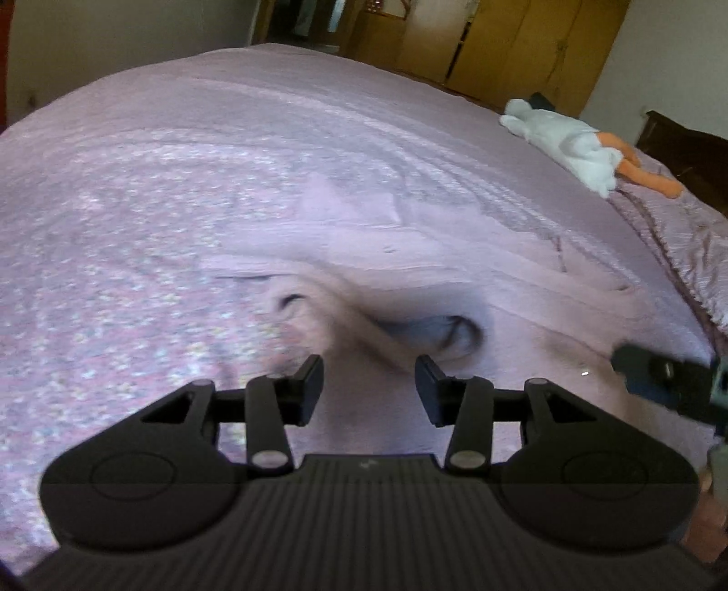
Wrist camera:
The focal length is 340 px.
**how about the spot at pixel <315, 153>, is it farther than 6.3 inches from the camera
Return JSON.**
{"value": true}

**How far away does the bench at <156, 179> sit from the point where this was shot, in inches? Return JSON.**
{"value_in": null}

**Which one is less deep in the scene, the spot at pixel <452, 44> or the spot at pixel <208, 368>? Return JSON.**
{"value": "spot at pixel <208, 368>"}

